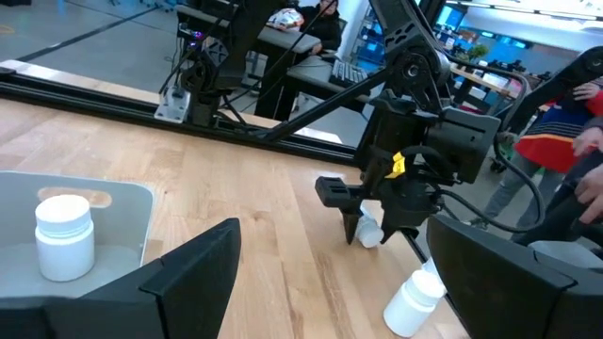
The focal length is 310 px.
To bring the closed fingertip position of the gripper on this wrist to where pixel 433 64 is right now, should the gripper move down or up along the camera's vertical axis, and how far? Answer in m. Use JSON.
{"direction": "up", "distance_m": 0.138}

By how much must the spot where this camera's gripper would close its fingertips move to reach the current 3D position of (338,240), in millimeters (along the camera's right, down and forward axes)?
(41, 82, 345)

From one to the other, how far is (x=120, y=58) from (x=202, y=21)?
2613 mm

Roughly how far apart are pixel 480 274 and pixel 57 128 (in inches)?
22.95

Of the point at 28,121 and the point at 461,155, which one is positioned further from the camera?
the point at 28,121

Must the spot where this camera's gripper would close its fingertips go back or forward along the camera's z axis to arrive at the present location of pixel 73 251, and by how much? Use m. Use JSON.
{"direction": "forward", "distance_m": 0.149}

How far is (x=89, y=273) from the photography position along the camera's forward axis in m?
0.29

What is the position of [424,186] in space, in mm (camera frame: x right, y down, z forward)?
(149, 18, 377)

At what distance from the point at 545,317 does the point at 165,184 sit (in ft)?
1.48

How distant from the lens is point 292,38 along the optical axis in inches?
47.15

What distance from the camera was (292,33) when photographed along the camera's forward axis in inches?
51.33

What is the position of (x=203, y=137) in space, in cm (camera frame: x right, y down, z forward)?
(-19.3, -6.9, 58.9)

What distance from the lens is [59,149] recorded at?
427 mm

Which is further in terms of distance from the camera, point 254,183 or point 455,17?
point 455,17

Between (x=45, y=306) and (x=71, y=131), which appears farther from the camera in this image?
(x=71, y=131)

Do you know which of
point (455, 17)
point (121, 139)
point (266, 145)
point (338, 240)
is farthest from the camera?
point (455, 17)

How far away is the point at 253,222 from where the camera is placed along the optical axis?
1.411ft

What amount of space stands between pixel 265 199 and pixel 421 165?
24.0 centimetres

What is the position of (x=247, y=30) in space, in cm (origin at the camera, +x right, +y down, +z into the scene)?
(-9.0, -22.5, 48.2)

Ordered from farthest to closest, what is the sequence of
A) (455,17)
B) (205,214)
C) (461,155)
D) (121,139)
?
(455,17) > (121,139) > (205,214) > (461,155)

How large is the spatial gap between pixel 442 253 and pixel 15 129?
0.57m

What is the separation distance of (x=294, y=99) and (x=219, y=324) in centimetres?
110.1

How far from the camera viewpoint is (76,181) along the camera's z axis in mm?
280

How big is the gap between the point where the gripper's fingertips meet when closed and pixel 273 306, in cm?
25.3

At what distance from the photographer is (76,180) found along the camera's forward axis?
0.918 feet

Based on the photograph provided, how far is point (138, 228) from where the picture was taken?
0.31 m

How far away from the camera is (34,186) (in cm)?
26.9
